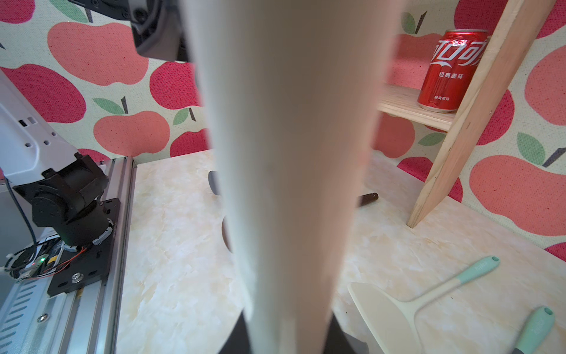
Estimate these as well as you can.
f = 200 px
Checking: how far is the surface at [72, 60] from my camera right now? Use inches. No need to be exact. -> 19 inches
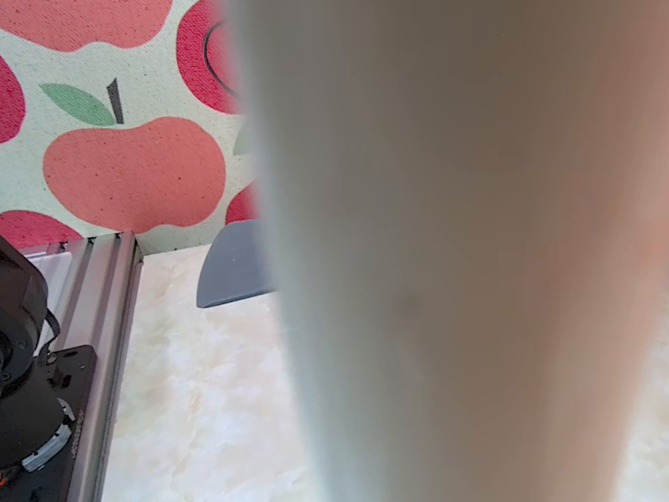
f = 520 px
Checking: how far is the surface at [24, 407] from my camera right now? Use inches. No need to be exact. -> 16 inches
